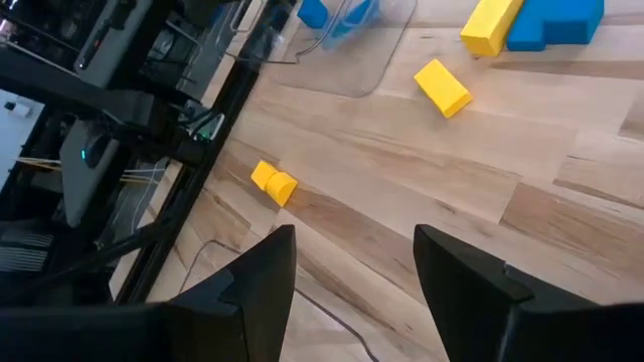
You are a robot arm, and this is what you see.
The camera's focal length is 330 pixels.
### What vertical correction in the tool frame aligns the tool tip with the yellow block at <444, 88>? In m, please.
The yellow block at <444, 88> is 0.029 m up.

### How much should the hand move up or down, in its own frame, to line up with the blue block at <555, 21>? In m, please.
Roughly 0.085 m up.

### How far forward of the tool tip is the yellow block at <444, 88>, along the tool axis? In m, please.
Roughly 0.232 m ahead of the tips.

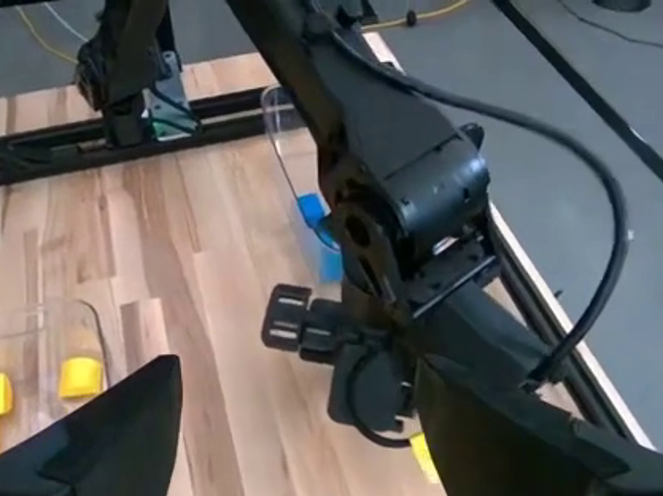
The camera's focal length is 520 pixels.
### How far forward of the tool tip is the yellow bar block at <81, 368>, along the tool axis? In m, please.
Roughly 0.340 m ahead of the tips.

